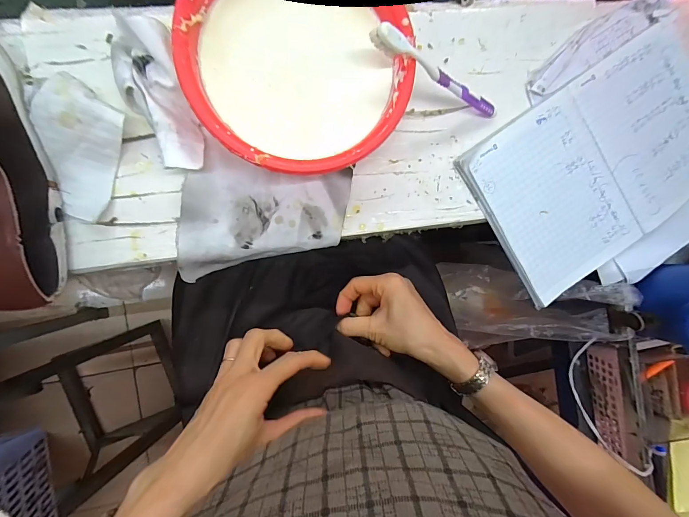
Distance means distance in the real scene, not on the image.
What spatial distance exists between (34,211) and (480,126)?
445mm

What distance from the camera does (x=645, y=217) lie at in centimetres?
40.9

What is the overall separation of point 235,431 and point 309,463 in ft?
0.29

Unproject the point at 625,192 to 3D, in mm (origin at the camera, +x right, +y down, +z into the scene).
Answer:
(335, -79, 403)

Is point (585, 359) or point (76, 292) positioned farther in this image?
point (76, 292)

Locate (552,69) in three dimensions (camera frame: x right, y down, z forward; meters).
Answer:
(0.236, -0.215, 0.384)

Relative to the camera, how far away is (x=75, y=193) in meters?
0.32

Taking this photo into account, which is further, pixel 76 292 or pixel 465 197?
pixel 76 292

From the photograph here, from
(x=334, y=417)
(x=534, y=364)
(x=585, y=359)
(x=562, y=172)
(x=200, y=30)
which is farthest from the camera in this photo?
(x=534, y=364)

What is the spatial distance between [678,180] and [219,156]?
1.766 ft

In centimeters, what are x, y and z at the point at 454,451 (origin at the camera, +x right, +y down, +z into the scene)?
(6.2, 10.8, 19.0)

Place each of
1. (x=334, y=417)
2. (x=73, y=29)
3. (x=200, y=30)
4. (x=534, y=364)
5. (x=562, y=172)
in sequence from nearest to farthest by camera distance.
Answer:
(x=334, y=417) → (x=200, y=30) → (x=73, y=29) → (x=562, y=172) → (x=534, y=364)

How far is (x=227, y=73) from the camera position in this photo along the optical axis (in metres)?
0.29

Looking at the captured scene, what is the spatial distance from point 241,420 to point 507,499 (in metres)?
0.18

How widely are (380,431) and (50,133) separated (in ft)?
1.18

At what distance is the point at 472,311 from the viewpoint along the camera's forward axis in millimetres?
674

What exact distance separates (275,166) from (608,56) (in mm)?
420

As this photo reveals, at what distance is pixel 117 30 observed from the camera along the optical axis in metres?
0.31

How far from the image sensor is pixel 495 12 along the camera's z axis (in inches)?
14.74

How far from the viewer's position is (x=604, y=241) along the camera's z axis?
0.41 meters

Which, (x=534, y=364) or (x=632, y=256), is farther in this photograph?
(x=534, y=364)

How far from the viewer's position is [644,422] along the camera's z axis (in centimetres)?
43.0

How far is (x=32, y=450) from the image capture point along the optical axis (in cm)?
36.7
